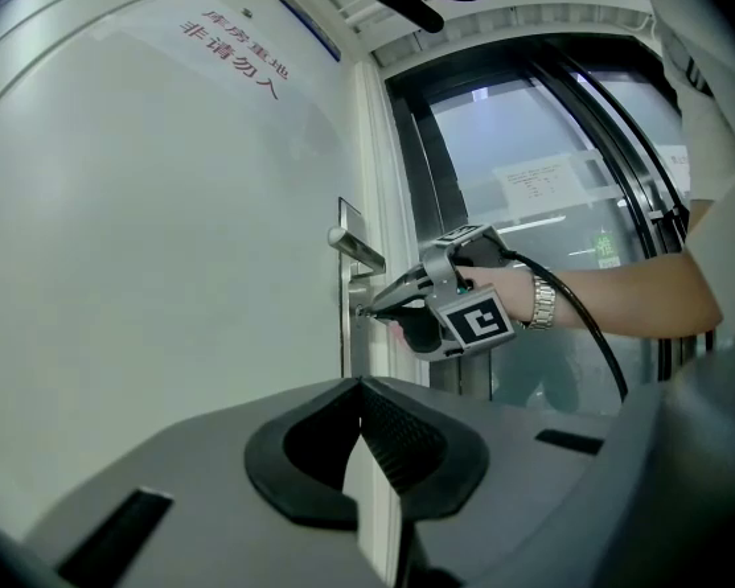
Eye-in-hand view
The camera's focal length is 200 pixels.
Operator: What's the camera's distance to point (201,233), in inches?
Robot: 5.2 in
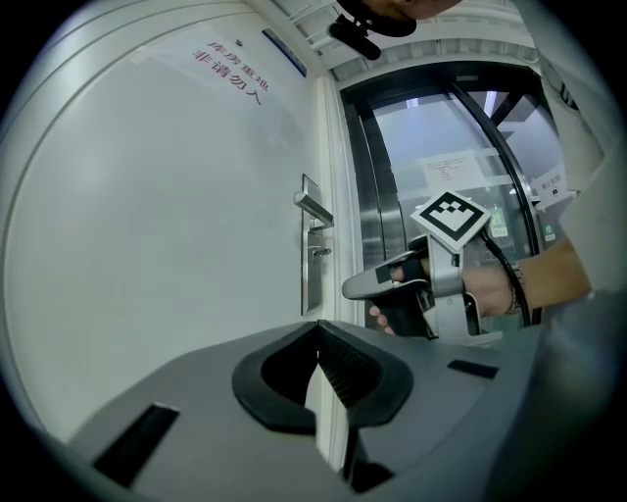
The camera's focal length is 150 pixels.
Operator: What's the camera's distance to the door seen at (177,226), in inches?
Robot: 5.1 in
